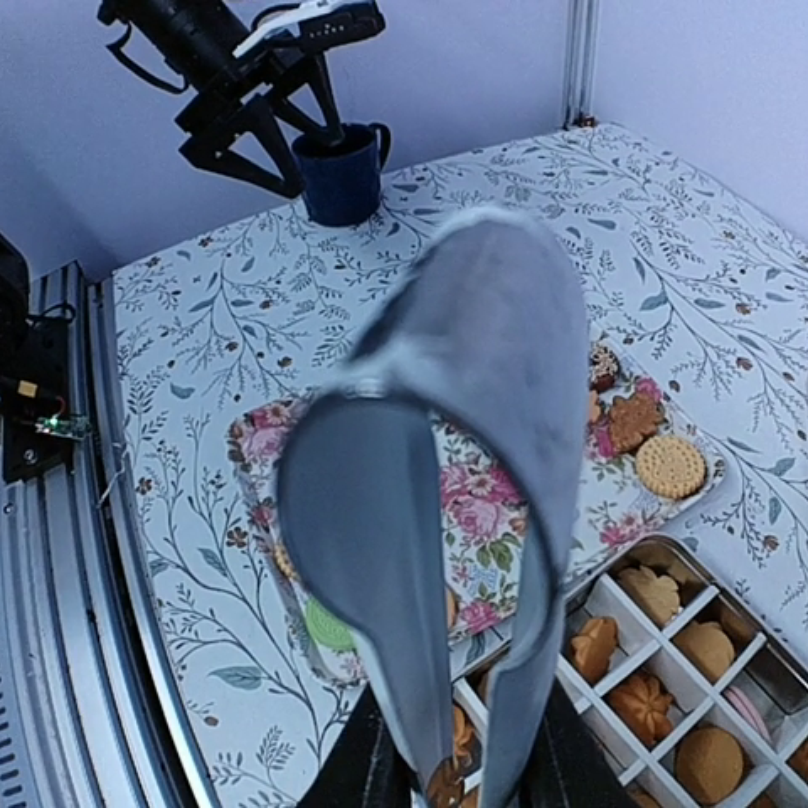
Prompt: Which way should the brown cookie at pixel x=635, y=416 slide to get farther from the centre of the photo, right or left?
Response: Right.

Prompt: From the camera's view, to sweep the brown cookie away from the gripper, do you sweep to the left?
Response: No.

